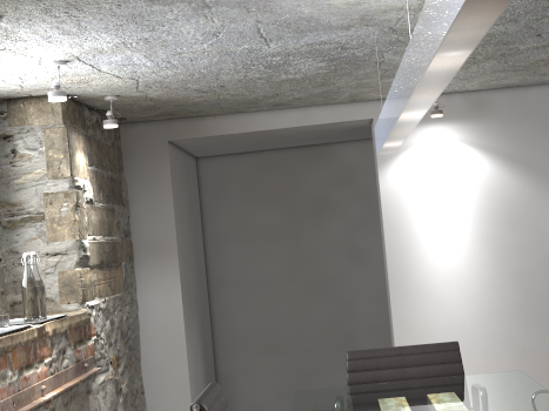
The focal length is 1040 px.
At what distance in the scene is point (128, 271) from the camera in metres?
6.35

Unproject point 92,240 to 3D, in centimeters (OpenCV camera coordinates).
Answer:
(-94, 18, 547)

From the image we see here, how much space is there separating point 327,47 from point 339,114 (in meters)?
1.95

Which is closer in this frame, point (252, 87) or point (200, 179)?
point (252, 87)

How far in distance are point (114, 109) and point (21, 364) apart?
7.40 feet

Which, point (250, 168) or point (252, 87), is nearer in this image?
point (252, 87)

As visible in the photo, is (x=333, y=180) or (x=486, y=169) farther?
(x=333, y=180)

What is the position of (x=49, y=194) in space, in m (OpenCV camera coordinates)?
(-1.11, -0.05, 5.23)

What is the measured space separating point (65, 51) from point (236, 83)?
1.37 meters

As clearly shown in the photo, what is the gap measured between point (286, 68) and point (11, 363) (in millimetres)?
1973

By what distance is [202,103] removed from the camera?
237 inches

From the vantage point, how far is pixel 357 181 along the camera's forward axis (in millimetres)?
7860

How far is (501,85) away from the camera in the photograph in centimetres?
633

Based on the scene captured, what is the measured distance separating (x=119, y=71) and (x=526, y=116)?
2.84m

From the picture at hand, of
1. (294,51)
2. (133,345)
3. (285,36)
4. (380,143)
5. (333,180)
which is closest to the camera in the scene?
(380,143)

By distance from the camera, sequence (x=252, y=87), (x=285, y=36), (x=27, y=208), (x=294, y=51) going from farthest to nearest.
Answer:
(x=252, y=87) → (x=27, y=208) → (x=294, y=51) → (x=285, y=36)

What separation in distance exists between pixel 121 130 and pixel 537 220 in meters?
2.66

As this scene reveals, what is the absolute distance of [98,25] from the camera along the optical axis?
3.78 m

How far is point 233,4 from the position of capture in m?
3.62

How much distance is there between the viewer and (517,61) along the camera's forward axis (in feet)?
17.9

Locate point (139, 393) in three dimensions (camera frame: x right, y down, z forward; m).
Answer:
(-0.81, 1.14, 6.34)

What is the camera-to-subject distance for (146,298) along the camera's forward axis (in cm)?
654

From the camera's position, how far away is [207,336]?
25.0 ft
